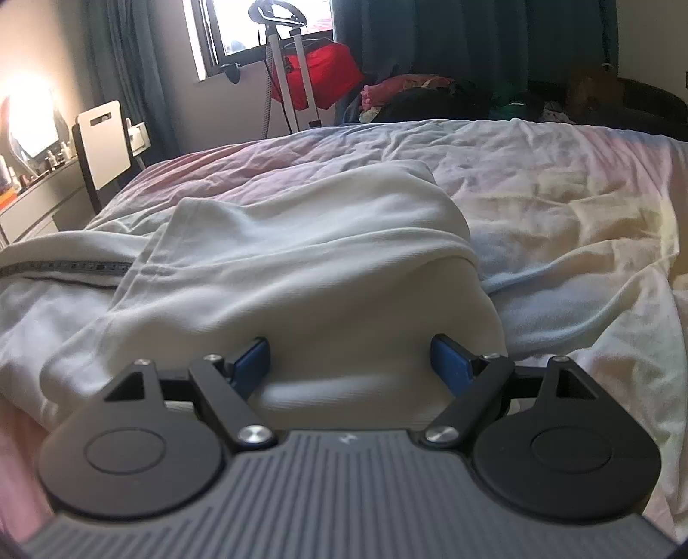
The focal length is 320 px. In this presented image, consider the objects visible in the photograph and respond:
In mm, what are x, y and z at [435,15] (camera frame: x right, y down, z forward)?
(397, -1186, 1091)

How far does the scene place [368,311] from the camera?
0.135 metres

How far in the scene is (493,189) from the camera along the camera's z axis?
1.128 feet

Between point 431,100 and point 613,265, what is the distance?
922 millimetres

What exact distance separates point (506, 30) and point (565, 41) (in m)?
0.348

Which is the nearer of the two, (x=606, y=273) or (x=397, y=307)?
(x=397, y=307)

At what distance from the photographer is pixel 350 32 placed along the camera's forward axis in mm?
1182

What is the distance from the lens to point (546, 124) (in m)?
0.490

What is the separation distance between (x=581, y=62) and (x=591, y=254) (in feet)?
5.485

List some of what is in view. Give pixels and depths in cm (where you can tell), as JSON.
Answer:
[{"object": "chair", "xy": [105, 142], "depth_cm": 104.0}, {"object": "white garment", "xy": [300, 267]}, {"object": "white stand", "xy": [306, 76], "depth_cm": 109.8}]

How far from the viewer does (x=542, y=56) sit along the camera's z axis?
43.63 inches

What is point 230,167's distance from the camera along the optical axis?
1.725ft

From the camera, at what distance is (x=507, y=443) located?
0.050 m

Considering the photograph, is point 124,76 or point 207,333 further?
point 124,76

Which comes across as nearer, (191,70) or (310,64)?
(310,64)

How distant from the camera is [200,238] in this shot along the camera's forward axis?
8.10 inches

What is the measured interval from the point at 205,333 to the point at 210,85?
72.57 inches

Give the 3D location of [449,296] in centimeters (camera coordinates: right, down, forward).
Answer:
(4.5, 1.1, 14.0)
